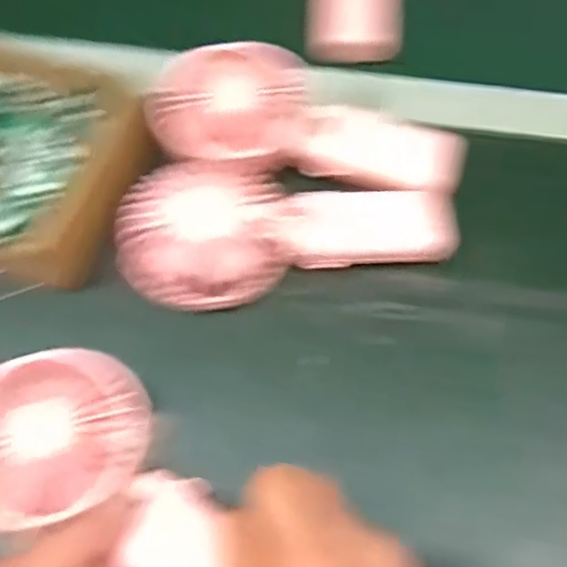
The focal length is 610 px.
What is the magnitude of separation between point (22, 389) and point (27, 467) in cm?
4.1

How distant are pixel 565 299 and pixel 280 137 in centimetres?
24.1

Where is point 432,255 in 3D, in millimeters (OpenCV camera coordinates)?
(91, -17, 370)

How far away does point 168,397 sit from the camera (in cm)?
44.5

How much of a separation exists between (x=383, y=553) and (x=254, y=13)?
0.711 metres

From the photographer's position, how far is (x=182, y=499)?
303 mm

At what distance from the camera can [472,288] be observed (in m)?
0.478

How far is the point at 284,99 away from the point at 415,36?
509 millimetres

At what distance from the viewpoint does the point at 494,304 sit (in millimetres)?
470

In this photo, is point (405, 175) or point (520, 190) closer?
point (405, 175)

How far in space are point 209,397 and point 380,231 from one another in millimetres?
188

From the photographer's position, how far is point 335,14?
1.492 feet

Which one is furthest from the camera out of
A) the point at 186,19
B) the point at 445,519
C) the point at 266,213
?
the point at 186,19

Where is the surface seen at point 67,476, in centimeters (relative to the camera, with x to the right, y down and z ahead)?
(-10.5, 9.3, 29.3)

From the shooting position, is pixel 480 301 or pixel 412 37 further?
pixel 412 37

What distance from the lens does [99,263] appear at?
40.5 cm

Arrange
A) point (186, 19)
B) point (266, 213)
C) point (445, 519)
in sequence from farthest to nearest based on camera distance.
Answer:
point (186, 19) → point (445, 519) → point (266, 213)

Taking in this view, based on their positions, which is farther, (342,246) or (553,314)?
(553,314)

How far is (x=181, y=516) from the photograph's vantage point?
301 mm

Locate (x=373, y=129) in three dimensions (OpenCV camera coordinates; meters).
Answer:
(0.058, -0.100, 0.392)

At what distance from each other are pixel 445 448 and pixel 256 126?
274 millimetres

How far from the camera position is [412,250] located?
36.7 centimetres

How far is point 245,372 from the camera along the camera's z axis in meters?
0.468
